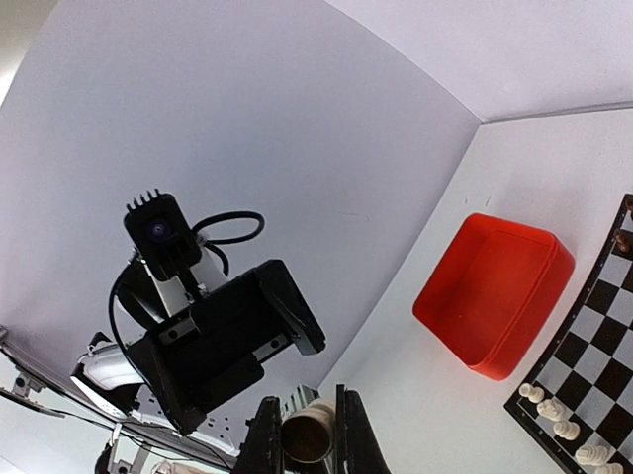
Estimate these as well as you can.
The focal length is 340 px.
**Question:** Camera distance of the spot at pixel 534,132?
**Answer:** 49.3 centimeters.

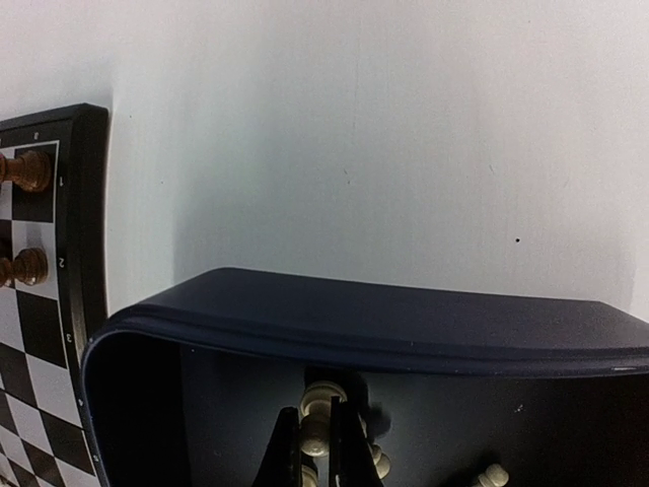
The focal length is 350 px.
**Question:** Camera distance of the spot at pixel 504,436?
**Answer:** 11.6 centimeters.

